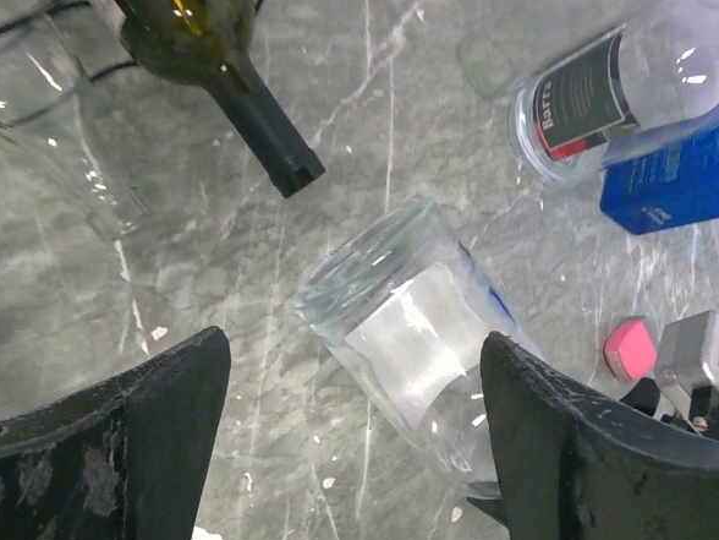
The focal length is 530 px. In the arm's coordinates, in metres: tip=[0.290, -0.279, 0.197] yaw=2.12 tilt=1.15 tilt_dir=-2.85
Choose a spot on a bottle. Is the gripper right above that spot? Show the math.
Bottle: at (652, 83)
Spot straight below the gripper: (206, 357)
Gap right in the picture ≈ 0.248 m
Gap up in the picture ≈ 0.183 m
Picture right, in the arm's axes = (cos(yaw), sin(yaw)) = (cos(2.12), sin(2.12)) = (-0.522, 0.853)
Picture up, in the arm's axes = (-sin(yaw), cos(yaw)) = (-0.853, -0.522)
Move = gap right × picture right + gap up × picture up = 0.248 × (-0.522, 0.853) + 0.183 × (-0.853, -0.522) = (-0.286, 0.116) m
New position = tip + move = (0.290, -0.279) + (-0.286, 0.116) = (0.004, -0.163) m
Length of the move = √((-0.286)² + 0.116²) = 0.309 m
Lined up (within 0.02 m)? 0.309 ≥ 0.02, so no
